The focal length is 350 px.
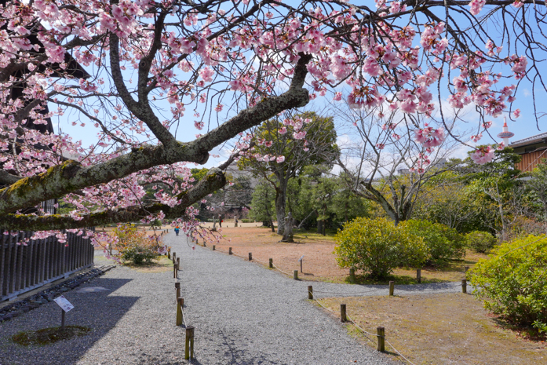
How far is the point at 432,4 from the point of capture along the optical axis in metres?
3.36

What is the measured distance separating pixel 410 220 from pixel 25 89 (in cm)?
1273

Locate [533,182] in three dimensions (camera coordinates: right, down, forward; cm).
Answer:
(1365, 0, 1808)

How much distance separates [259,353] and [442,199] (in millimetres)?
14871

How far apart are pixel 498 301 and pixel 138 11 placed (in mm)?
7795

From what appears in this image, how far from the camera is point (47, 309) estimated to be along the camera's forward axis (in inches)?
294

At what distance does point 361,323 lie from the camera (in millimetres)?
6688

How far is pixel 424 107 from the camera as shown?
3.10 metres

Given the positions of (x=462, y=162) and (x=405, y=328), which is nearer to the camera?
(x=405, y=328)

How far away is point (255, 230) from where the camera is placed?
1259 inches

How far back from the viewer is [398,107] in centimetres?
316

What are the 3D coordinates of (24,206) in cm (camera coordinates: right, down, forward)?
(-244, 24, 347)

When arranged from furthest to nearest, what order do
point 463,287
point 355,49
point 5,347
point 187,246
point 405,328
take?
point 187,246 > point 463,287 > point 405,328 > point 5,347 > point 355,49

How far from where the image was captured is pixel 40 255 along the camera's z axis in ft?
30.3

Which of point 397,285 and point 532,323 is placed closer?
point 532,323

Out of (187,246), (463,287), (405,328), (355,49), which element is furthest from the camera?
(187,246)

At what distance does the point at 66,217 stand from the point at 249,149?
111 inches

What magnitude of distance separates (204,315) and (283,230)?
1875cm

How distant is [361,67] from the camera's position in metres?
2.79

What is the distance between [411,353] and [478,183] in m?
17.6

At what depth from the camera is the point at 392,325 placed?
660 centimetres

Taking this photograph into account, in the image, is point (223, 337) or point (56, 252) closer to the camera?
point (223, 337)

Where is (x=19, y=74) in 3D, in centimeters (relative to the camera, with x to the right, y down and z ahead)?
(-714, -302, 991)
